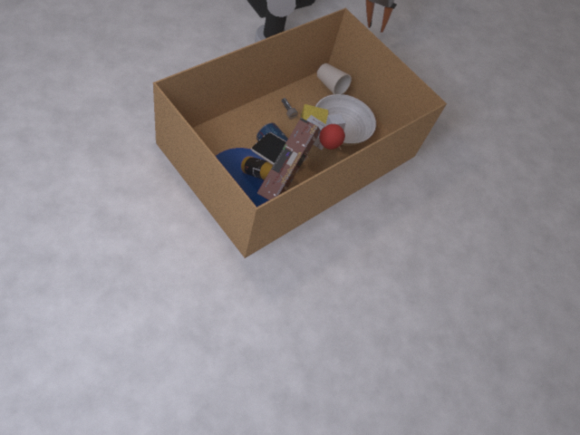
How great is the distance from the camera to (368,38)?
1.479 m

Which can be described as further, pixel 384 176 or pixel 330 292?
pixel 384 176

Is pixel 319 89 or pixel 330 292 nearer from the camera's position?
pixel 330 292

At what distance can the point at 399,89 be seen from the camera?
4.841 feet

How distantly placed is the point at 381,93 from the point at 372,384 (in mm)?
801

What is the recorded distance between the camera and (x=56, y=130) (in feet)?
4.546

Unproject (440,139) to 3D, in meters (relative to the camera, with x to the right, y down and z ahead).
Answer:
(0.447, -0.232, 1.611)

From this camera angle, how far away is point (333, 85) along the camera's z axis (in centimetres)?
152.9

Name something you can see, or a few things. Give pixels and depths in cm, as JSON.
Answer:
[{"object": "cup", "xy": [333, 79], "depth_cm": 152.9}, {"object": "bowl", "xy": [352, 115], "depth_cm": 157.6}]

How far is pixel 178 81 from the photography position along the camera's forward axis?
1.282 meters

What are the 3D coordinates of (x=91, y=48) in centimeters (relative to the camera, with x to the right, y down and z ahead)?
(-56.7, -48.2, 155.0)

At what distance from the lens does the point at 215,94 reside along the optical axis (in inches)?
55.70

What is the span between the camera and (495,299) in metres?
1.357

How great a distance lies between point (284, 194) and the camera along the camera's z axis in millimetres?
1139

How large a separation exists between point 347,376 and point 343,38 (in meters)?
0.936

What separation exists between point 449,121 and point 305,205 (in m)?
0.642

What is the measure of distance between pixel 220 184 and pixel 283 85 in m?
0.524

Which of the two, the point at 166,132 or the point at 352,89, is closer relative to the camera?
the point at 166,132
